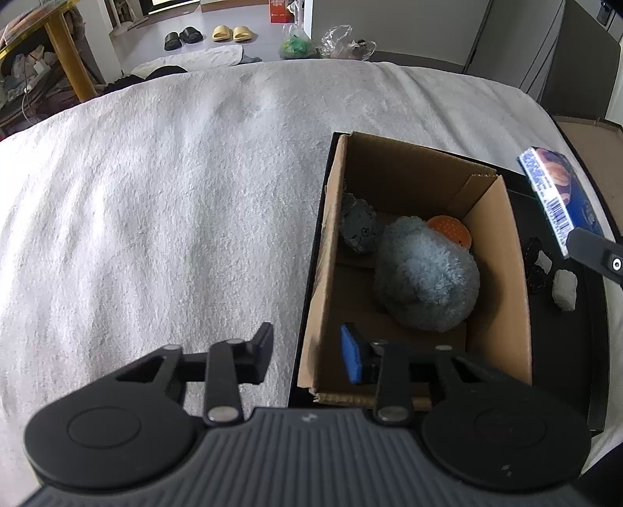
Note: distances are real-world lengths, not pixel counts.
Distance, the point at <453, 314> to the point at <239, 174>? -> Roughly 25.9 centimetres.
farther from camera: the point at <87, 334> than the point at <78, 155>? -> No.
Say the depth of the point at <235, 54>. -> Roughly 115.3 centimetres.
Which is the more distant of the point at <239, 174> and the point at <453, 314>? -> The point at <239, 174>.
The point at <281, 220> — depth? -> Roughly 28.1 centimetres.
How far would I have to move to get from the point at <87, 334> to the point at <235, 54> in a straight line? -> Roughly 144.9 centimetres.
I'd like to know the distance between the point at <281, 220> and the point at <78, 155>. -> Roughly 37.7 centimetres.
